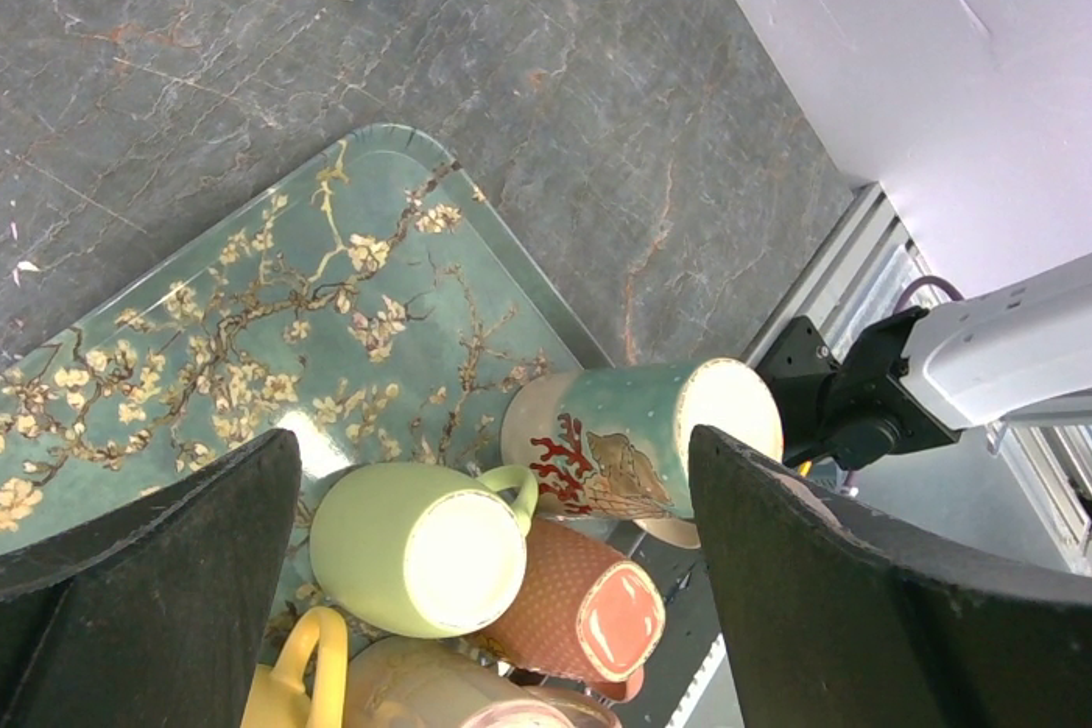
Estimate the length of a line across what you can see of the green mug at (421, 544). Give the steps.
Physical span ~ 7.2 cm
Edge pixels: (419, 636), (424, 465)
Apparent span = sqrt((424 - 419)**2 + (636 - 465)**2) = 171 px
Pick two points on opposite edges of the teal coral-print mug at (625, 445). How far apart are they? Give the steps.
Physical span ~ 15.5 cm
Edge pixels: (503, 456), (781, 431)
Apparent span = sqrt((781 - 503)**2 + (456 - 431)**2) = 279 px
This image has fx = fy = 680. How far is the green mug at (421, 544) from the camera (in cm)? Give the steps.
Distance = focal length * physical span / apparent span = 680 * 7.2 / 171 = 28.6 cm
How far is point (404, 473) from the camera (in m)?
0.31
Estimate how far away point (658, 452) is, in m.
0.31
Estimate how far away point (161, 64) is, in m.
0.35
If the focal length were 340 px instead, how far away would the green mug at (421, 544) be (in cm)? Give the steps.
Distance = focal length * physical span / apparent span = 340 * 7.2 / 171 = 14.3 cm
